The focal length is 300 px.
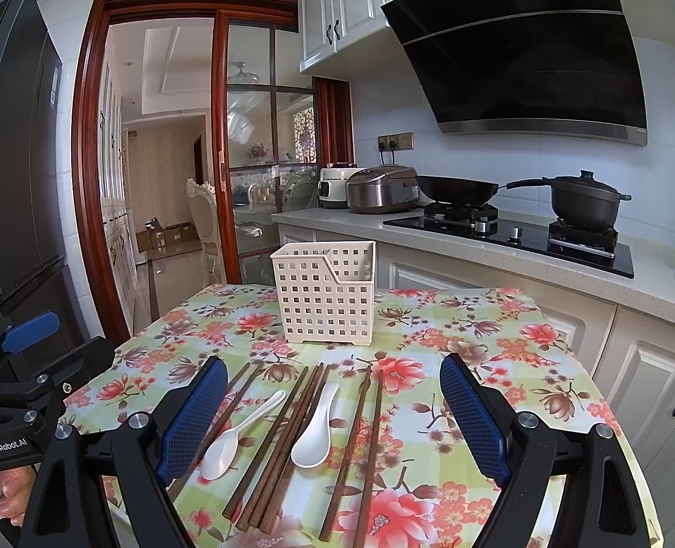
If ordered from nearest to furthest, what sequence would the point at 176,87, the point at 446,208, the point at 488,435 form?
the point at 488,435, the point at 446,208, the point at 176,87

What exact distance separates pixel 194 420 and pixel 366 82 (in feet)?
6.34

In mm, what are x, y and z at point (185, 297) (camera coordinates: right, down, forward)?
(-1509, 231, 2685)

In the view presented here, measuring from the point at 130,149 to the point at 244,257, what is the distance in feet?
16.11

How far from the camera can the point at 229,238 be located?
156.4 cm

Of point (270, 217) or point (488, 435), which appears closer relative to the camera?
point (488, 435)

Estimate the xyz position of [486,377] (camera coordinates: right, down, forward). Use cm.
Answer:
(20.4, 14.0, 35.3)

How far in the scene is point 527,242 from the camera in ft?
2.22

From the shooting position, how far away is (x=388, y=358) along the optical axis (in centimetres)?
42.1

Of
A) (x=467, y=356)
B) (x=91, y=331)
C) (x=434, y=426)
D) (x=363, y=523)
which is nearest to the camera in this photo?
(x=363, y=523)

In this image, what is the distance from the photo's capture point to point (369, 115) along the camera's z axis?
1.62m

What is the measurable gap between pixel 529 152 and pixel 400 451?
120.0 centimetres

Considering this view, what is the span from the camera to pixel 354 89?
1657 millimetres

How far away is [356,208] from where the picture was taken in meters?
1.31

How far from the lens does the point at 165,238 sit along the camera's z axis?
5.11 m

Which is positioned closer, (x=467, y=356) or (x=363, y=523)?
(x=363, y=523)

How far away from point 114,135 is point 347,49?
250.3cm

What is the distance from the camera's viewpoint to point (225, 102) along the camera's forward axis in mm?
1350

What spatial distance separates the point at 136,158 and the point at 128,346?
19.114ft

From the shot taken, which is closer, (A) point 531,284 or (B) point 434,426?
(B) point 434,426

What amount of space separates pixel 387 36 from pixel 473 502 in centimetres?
148.0

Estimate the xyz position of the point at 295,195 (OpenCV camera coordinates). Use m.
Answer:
(-0.264, -0.497, 1.832)

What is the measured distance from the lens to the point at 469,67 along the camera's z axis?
2.718 feet
